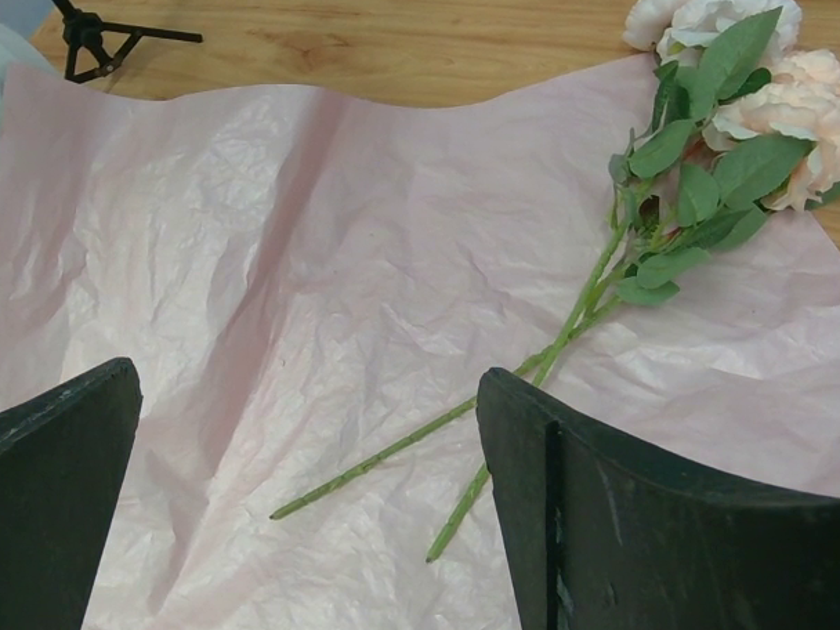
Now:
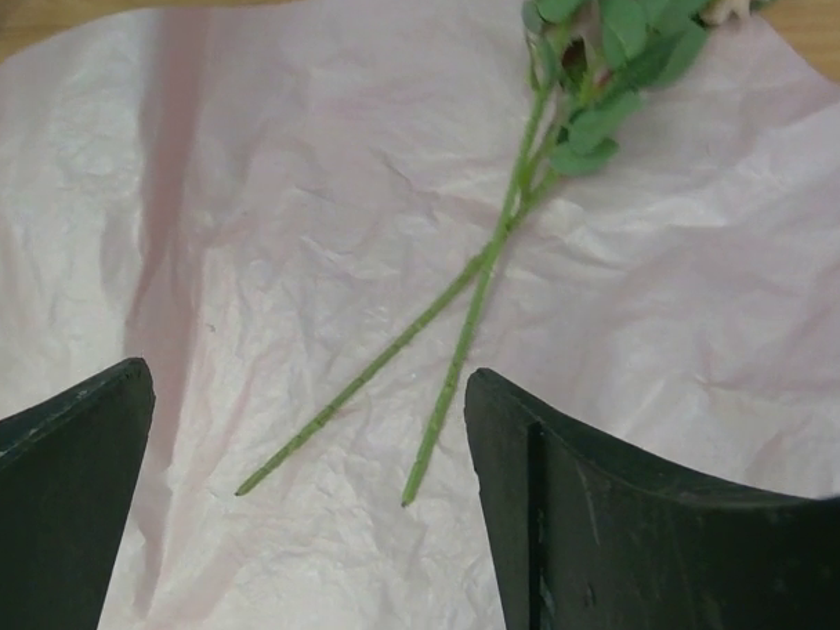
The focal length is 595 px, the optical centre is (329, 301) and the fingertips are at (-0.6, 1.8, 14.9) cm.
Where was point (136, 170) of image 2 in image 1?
[264, 211]
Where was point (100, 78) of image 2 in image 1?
[256, 129]
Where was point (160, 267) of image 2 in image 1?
[256, 297]
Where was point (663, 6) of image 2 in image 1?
[735, 187]
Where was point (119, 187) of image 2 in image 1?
[246, 221]
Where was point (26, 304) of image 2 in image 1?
[135, 299]
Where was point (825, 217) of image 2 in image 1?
out of view
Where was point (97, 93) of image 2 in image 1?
[250, 141]
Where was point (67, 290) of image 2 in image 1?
[174, 296]
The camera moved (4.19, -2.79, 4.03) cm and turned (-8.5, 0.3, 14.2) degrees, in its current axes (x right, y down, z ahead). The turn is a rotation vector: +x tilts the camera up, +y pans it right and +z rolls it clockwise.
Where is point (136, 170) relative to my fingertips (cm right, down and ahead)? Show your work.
Same point in image 1: (264, 211)
Lens distortion: small
Without the rotation = (264, 211) rotated by (8.5, -0.3, -14.2) degrees = (227, 139)
Disparity in x = 227 - 136 = 91 px
Pixels from centre = 227 - 329 = -102 px
Depth = (focal length × move right - pixels from centre × move ahead) / disparity = (595 × 4.19 - (-102) × 4.03) / 91 = (2493.05 - (-411.06)) / 91 = 2904.11 / 91 = 31.9 cm
Right of the camera = (x - centre x) × depth / focal length = (136 - 329) × 31.9 / 595 = -10.3 cm
Down from the camera = (y - centre y) × depth / focal length = (170 - 301) × 31.9 / 595 = -7.0 cm
From the fingertips = (right, down, depth) - fingertips = (-10.3, -7.0, 31.9) - (-0.6, 1.8, 14.9) = (-9.7, -8.8, 17.0) cm
Is that point where the fingertips would close? no
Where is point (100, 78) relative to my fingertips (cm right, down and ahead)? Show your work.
Same point in image 1: (256, 129)
Lens distortion: small
Without the rotation = (256, 129) rotated by (8.5, -0.3, -14.2) degrees = (195, 55)
Disparity in x = 195 - 100 = 95 px
Pixels from centre = 195 - 329 = -134 px
Depth = (focal length × move right - pixels from centre × move ahead) / disparity = (595 × 4.19 - (-134) × 4.03) / 95 = (2493.05 - (-540.02)) / 95 = 3033.07 / 95 = 31.9 cm
Right of the camera ≈ -12.4 cm
Down from the camera ≈ -12.1 cm
From the fingertips = (right, down, depth) - fingertips = (-12.4, -12.1, 31.9) - (-0.6, 1.8, 14.9) = (-11.8, -13.9, 17.0) cm
Is that point where the fingertips would close? no
